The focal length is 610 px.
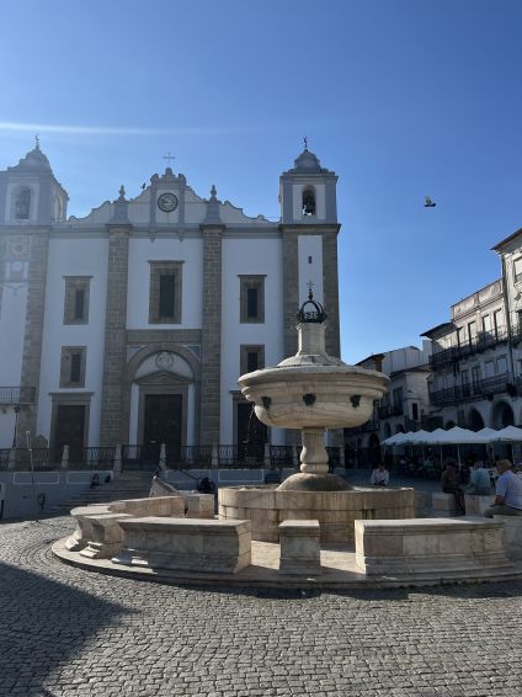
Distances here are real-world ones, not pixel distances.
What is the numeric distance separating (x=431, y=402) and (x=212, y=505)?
1233 inches

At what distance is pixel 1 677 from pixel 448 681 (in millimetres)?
2851

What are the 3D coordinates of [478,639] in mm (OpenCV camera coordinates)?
(1633, 2187, 4667)

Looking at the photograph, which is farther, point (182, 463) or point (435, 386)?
point (435, 386)

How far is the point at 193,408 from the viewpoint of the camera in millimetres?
27687

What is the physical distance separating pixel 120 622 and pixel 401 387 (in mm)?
43665

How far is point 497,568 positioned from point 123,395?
22528 millimetres

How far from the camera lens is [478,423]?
35.6m

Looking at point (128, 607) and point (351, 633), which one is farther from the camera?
point (128, 607)

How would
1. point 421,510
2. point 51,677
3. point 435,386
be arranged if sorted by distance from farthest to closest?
point 435,386
point 421,510
point 51,677

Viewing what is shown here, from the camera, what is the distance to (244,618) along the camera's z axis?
17.4 ft

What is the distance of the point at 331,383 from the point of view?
9.29m

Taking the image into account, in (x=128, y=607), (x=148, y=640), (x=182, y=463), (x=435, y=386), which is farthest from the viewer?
(x=435, y=386)

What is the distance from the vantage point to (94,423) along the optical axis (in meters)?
27.3

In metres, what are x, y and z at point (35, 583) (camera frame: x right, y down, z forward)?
(-2.56, 2.66, 6.99)

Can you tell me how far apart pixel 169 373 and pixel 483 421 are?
18.3 metres

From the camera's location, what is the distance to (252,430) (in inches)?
1071

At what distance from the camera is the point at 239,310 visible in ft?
93.9

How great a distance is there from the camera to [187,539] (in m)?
7.04

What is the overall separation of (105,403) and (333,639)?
77.8 ft

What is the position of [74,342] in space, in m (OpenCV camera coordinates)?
(-8.67, -0.26, 28.36)

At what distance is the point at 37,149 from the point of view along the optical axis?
3188 cm

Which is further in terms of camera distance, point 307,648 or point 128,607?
point 128,607
